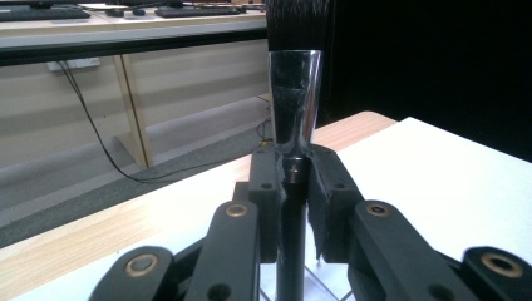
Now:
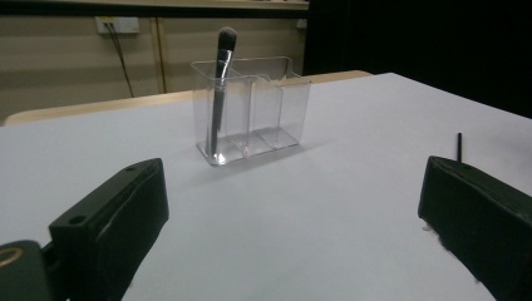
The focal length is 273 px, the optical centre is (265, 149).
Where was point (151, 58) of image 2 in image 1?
[116, 90]
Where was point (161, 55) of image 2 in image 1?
[128, 86]
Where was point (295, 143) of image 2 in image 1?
out of view
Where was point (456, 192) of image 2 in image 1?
on the gripper
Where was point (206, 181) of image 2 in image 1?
out of view
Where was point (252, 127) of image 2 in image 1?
out of view
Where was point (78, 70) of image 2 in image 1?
[27, 116]
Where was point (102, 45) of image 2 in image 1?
[55, 84]
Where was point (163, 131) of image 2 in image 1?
out of view
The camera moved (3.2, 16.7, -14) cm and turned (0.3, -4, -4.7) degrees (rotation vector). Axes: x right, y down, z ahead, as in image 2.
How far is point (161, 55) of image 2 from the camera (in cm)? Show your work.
Match in image 1: (128, 86)
Lens distortion: small
With the camera's turn undone = (128, 86) rotated by (-0.3, 4, 4.7) degrees = (157, 80)
Parallax in y = 80 − 55 = 25 px
Pixels from centre = 80 − 149 = -69 px
Depth = (focal length × move down − pixels from centre × move ahead) ÷ parallax = (273 × 16.7 − (-69) × (-14)) ÷ 25 = (4559.1 − 966) ÷ 25 = 3593.1 ÷ 25 = 143.7 cm
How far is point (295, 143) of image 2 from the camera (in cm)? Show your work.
Match in image 1: out of view, so can't triangulate
Estimated depth ≈ 35.6 cm
